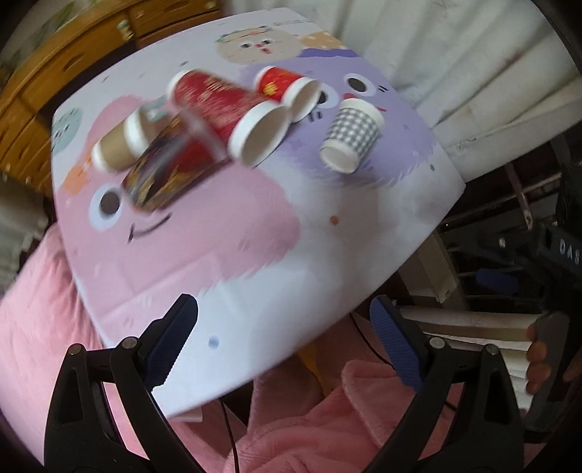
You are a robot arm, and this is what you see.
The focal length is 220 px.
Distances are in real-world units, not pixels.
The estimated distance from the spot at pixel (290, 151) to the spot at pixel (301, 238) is five inches.
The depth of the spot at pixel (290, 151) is twelve inches.
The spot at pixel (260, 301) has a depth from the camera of ten inches.
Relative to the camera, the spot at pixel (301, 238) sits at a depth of eleven inches.
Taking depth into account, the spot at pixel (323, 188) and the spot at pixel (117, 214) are eleven inches apart.
